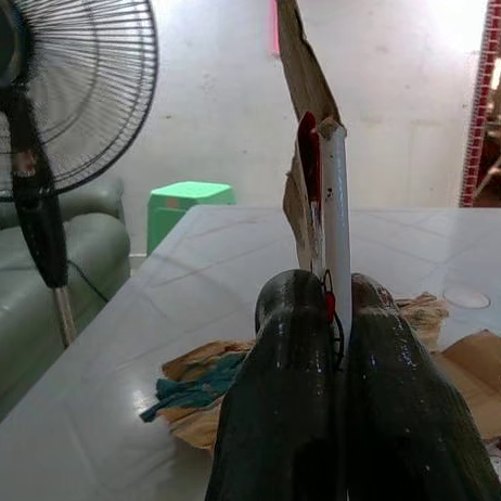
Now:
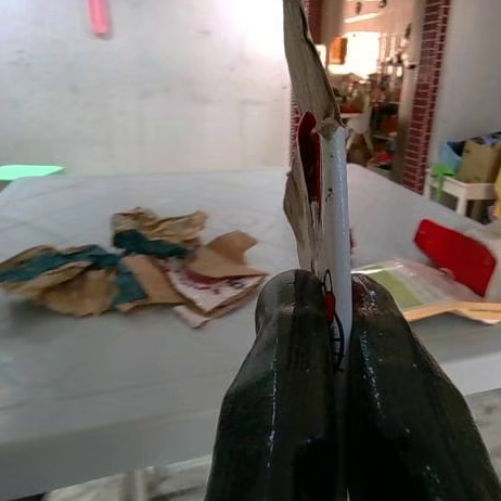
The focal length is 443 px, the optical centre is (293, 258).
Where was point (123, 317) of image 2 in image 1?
hidden
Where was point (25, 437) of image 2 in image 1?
out of view
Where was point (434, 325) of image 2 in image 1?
out of view
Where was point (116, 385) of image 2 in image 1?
out of view
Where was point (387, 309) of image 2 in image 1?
on the gripper
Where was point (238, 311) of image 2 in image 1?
out of view
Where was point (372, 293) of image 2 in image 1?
on the gripper
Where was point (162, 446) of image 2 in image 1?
out of view
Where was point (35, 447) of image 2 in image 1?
out of view
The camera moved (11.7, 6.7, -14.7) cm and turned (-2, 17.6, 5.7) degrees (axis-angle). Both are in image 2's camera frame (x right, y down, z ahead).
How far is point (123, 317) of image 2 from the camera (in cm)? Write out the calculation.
Match in image 1: hidden, so can't triangulate
Estimated depth ~ 39.8 cm
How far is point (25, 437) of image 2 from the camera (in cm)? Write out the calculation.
Match in image 1: out of view, so can't triangulate
Estimated depth ~ 26.8 cm
